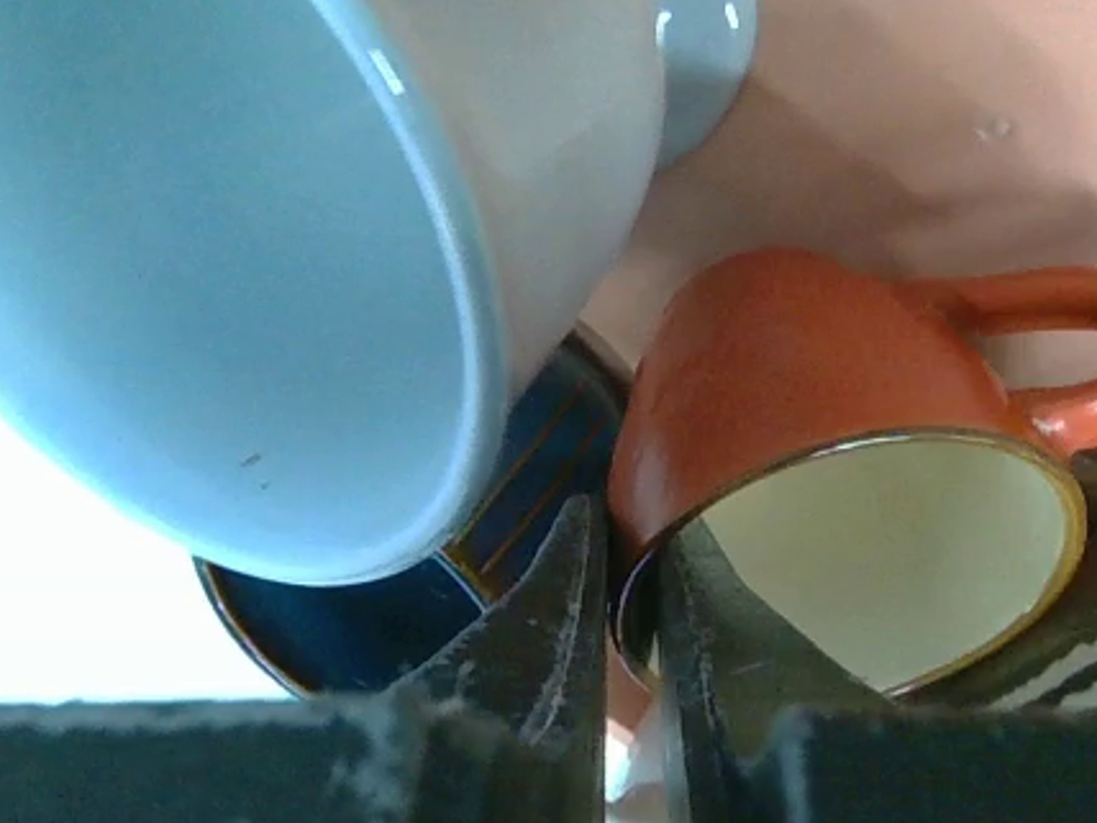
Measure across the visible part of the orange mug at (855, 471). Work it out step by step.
True size ≈ 6.2 cm
Edges: (612, 456), (1078, 485)
Size in pixels = √((1078 − 612)² + (485 − 456)²) = 467 px
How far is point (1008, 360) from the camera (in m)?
0.164
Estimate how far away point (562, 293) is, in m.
0.099
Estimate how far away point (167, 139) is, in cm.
11.9
